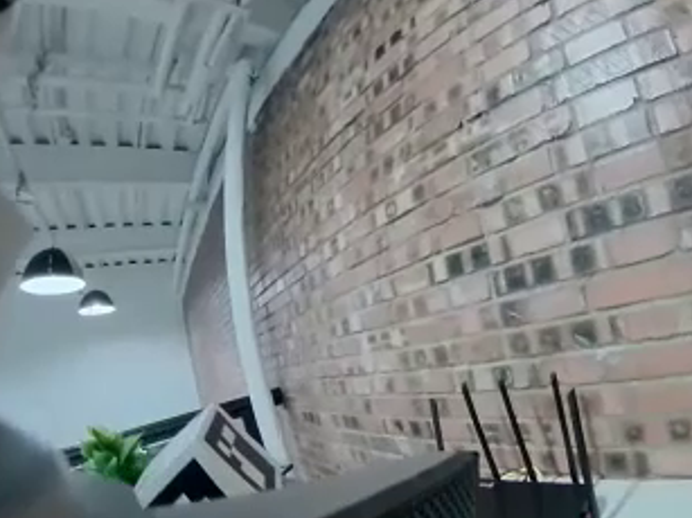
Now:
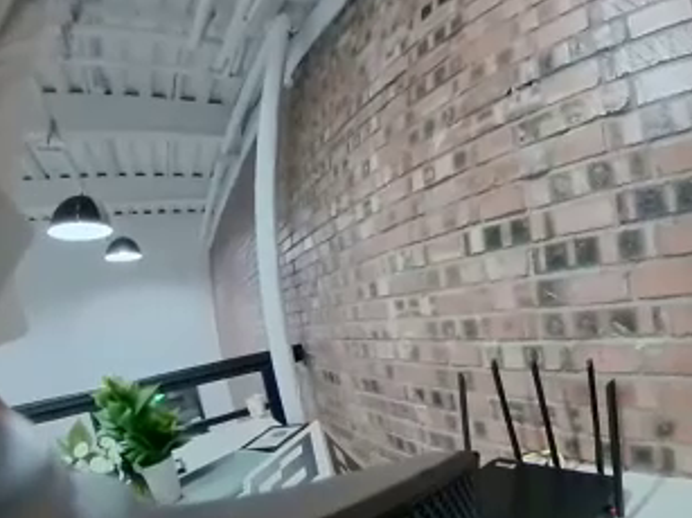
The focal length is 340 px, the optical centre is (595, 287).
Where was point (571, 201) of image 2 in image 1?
[525, 224]
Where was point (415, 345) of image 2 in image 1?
[390, 377]
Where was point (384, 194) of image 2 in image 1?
[349, 232]
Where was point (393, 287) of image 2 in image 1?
[364, 321]
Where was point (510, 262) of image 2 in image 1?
[473, 287]
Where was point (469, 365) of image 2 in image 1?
[443, 392]
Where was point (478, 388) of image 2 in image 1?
[453, 414]
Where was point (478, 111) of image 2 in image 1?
[434, 145]
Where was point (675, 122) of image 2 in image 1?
[614, 140]
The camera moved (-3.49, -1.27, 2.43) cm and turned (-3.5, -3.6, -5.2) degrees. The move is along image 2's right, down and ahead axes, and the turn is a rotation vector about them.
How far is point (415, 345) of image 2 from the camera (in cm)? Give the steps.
In image 1: (390, 377)
Lens distortion: too large to triangulate
Depth by eye ≈ 81.4 cm
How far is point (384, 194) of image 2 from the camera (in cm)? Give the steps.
In image 1: (349, 232)
Lens distortion: too large to triangulate
Depth by eye ≈ 82.8 cm
